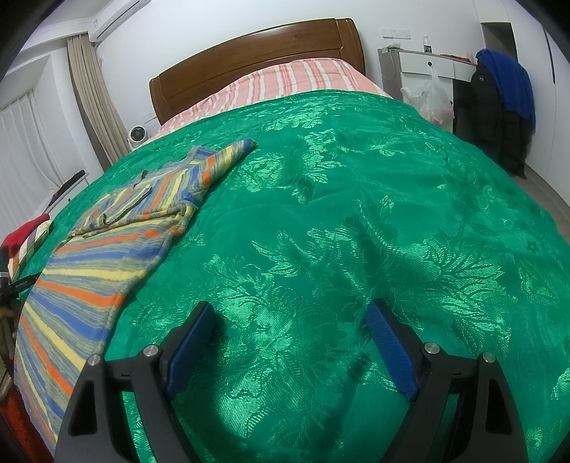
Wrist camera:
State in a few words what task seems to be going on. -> Folding or spreading out clothing
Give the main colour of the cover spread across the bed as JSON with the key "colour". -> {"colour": "green"}
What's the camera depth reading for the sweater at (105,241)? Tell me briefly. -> The sweater at (105,241) appears at a camera distance of 20.5 cm.
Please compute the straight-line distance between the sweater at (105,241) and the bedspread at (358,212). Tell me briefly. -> The straight-line distance between the sweater at (105,241) and the bedspread at (358,212) is 27.6 cm.
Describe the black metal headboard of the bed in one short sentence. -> The headboard isn't black metal; it is brown and looks wooden.
